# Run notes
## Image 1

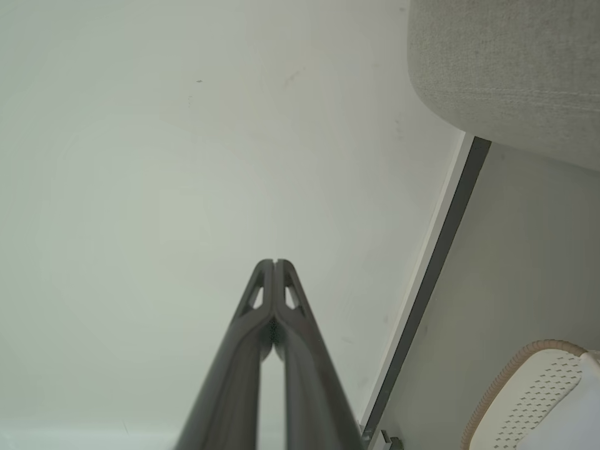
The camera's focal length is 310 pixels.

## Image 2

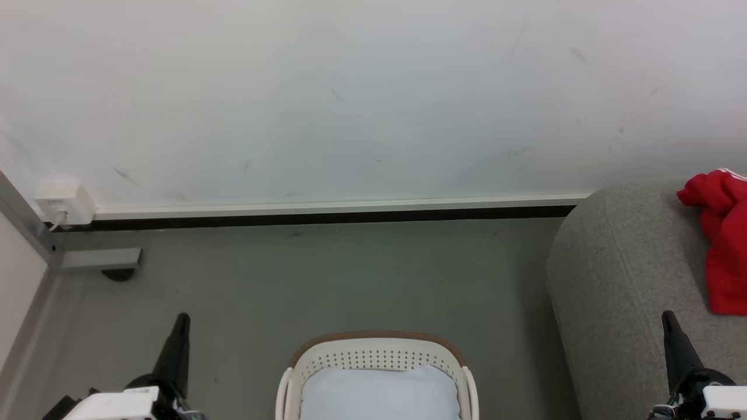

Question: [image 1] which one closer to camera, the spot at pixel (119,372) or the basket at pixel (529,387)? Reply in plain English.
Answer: The nearer one is the basket at pixel (529,387).

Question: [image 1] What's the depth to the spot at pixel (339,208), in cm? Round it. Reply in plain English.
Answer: Somewhere near 69 centimetres.

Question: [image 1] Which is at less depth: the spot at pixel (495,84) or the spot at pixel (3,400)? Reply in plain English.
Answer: The spot at pixel (495,84) is nearer the lens.

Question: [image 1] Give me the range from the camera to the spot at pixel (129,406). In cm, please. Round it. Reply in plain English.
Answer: Estimated at 85 centimetres.

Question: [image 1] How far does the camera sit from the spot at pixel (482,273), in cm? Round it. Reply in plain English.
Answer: Roughly 67 centimetres.

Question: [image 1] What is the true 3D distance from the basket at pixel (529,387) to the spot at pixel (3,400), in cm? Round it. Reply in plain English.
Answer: Around 132 centimetres.

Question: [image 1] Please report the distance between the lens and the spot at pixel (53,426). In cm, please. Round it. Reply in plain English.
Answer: The depth is 84 centimetres.

